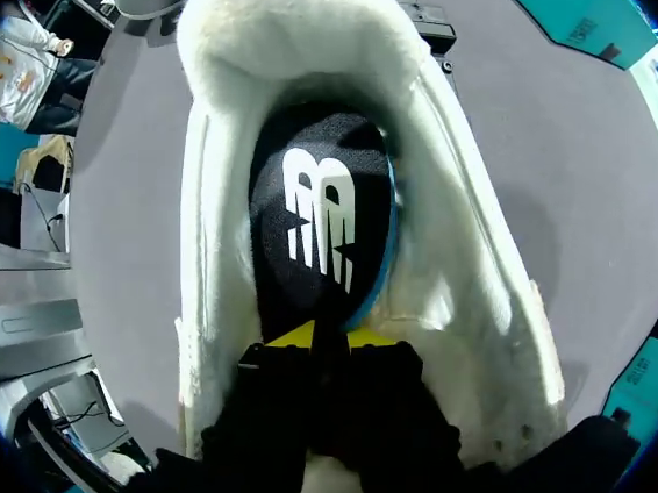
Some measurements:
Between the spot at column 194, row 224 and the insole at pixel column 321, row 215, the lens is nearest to the spot at column 194, row 224.
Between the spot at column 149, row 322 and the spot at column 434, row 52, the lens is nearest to the spot at column 434, row 52.
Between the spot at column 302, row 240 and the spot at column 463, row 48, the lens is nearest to the spot at column 302, row 240.
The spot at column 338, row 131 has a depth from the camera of 0.095 m.
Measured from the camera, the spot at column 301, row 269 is 0.103 m away.
